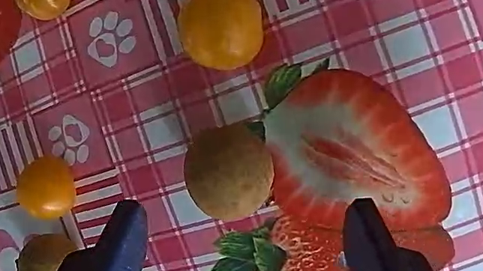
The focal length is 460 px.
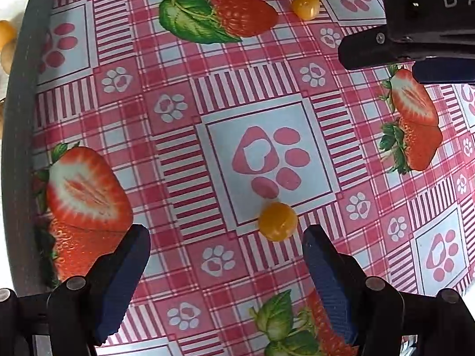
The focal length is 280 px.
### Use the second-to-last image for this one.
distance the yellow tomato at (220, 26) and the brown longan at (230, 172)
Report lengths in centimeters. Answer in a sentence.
The brown longan at (230, 172) lies at a distance from the yellow tomato at (220, 26) of about 4.0 centimeters.

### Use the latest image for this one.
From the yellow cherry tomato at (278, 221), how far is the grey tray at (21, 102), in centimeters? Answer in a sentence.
The distance of the yellow cherry tomato at (278, 221) from the grey tray at (21, 102) is about 16.7 centimeters.

